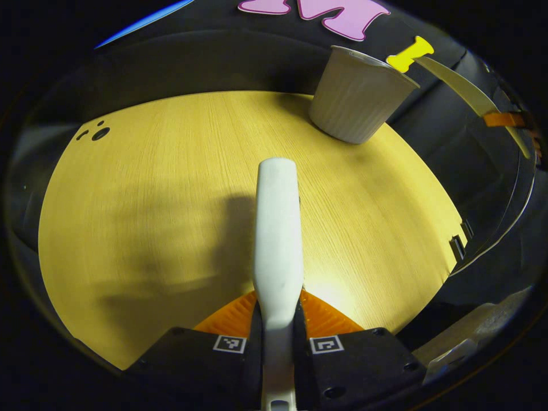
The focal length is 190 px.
estimated 3D distance, pixel (307, 127) to pixel (315, 213): 21.4 cm
pixel (291, 282) or pixel (211, 100) in front: pixel (291, 282)
pixel (315, 213) distance to camera: 23.8 cm
estimated depth of pixel (307, 127): 33.3 cm
less depth (pixel (162, 222) vs pixel (338, 337)): pixel (338, 337)
true distance pixel (338, 337) to pixel (291, 282): 5.0 cm
depth of pixel (374, 197): 28.2 cm
